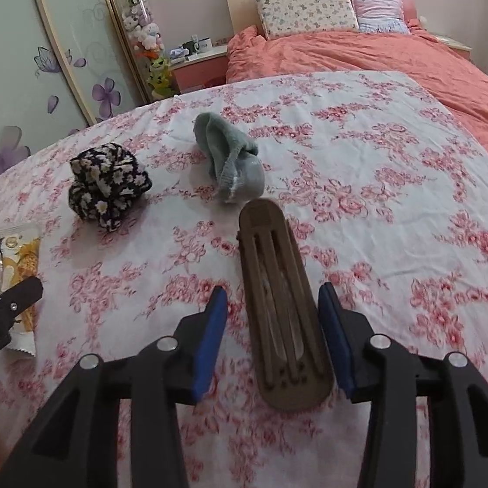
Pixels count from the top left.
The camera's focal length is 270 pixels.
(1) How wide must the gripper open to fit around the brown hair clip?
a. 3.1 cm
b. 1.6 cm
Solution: a
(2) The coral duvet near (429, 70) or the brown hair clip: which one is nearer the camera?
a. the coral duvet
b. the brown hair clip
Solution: b
